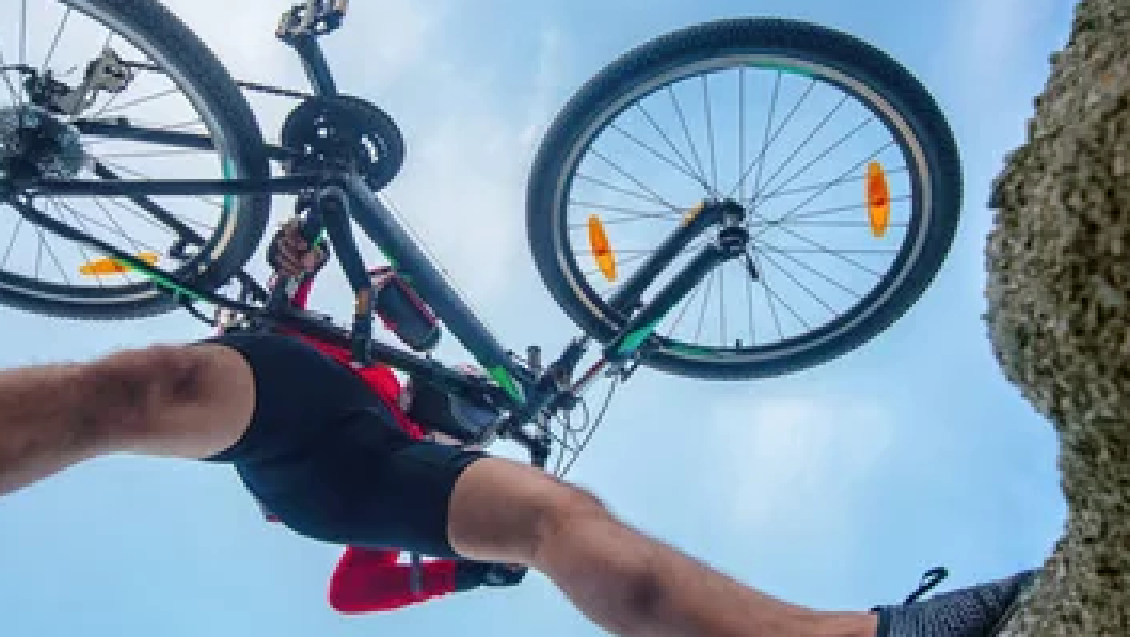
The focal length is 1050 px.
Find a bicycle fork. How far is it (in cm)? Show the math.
Pixel: (661, 302)
Edge pixels: (516, 420), (744, 209)
Apparent size = sqrt((744 - 516)^2 + (420 - 209)^2) = 311 px
True size ≈ 52.8 cm
Distance from the camera = focal length * true size / apparent size = 1050 * 52.8 / 311 = 178.3 cm
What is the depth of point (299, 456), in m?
1.271
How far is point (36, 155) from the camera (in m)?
1.520
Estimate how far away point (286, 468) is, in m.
1.273
